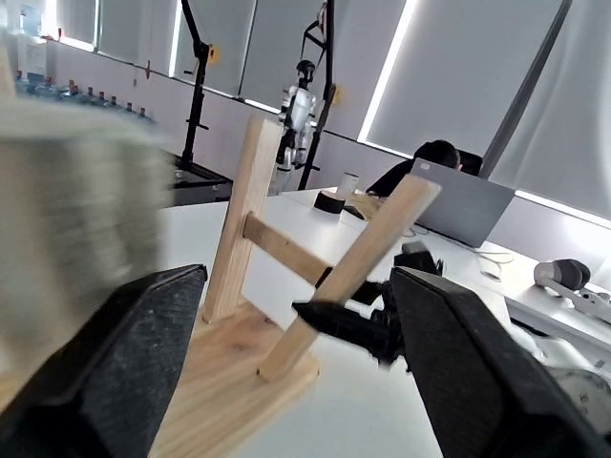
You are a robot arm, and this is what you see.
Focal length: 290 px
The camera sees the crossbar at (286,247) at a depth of 272 millimetres.
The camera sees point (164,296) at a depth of 73 millimetres.
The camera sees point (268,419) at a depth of 252 millimetres.
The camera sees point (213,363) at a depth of 275 millimetres.
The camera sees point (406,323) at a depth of 88 millimetres.
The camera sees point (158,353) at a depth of 70 millimetres.
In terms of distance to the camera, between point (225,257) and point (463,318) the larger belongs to point (225,257).
